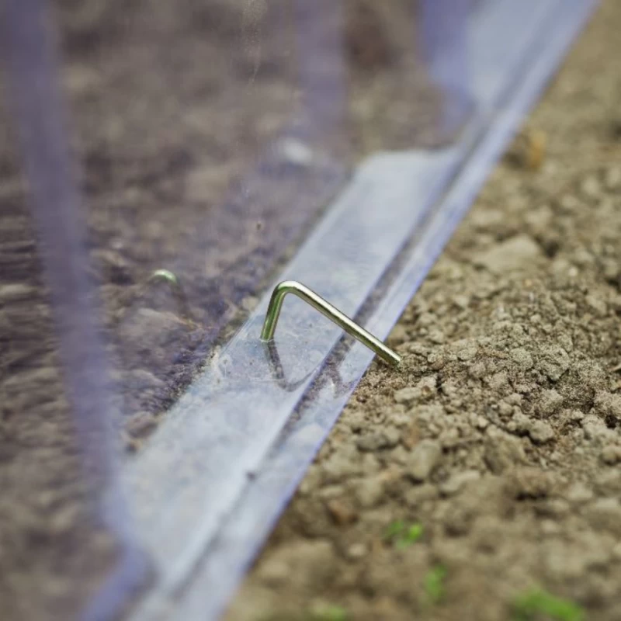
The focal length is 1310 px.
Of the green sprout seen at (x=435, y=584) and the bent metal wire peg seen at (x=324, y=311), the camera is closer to the green sprout.
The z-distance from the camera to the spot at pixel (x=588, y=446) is 37.6 centimeters.
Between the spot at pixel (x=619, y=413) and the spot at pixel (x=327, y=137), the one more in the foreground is the spot at pixel (x=619, y=413).
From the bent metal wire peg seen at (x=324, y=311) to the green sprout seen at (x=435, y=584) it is 10.3 centimeters.
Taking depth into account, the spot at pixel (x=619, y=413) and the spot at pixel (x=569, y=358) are 2.6 centimeters apart.
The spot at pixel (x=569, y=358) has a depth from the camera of 40.7 centimeters.
